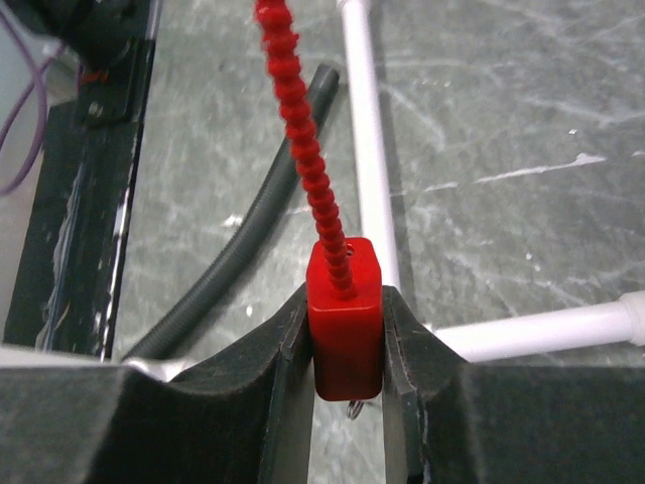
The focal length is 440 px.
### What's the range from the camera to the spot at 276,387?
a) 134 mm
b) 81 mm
b

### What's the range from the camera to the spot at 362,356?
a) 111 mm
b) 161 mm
a

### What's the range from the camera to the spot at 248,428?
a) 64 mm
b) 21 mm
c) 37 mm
a

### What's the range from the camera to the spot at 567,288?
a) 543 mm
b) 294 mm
b

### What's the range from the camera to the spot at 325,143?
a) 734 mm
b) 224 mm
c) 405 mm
c

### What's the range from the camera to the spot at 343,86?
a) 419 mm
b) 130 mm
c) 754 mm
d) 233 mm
a

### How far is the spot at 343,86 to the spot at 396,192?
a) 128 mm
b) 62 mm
a

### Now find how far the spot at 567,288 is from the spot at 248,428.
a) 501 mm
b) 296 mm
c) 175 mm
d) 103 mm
b

